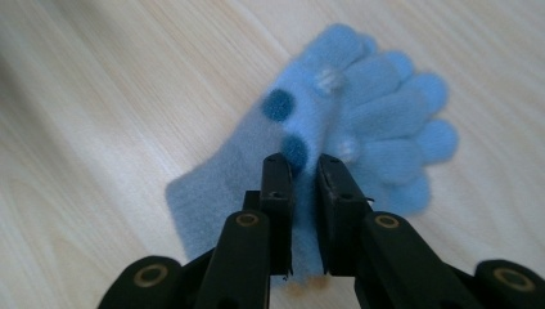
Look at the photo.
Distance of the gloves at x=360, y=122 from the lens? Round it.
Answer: About 4 in
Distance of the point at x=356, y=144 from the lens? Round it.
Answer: About 4 in
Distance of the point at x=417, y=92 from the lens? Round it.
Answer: About 4 in
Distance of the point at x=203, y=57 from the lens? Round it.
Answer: About 6 in
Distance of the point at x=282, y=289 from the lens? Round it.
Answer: About 5 in
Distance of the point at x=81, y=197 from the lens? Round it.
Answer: About 6 in
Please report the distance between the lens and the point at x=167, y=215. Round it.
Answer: About 6 in
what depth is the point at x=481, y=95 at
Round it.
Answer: About 5 in
